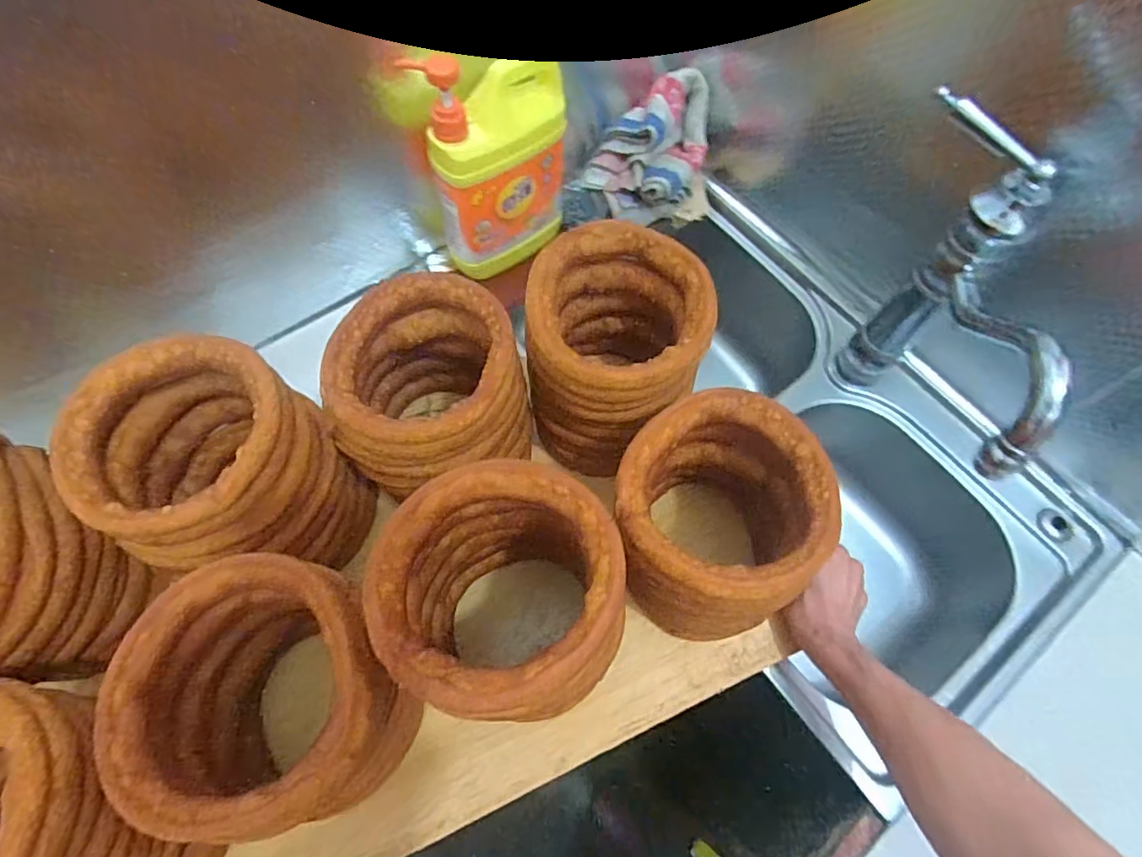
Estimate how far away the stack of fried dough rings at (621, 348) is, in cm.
54.0
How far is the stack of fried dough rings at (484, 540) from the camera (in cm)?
42.3
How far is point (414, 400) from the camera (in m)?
0.446
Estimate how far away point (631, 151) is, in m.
0.690
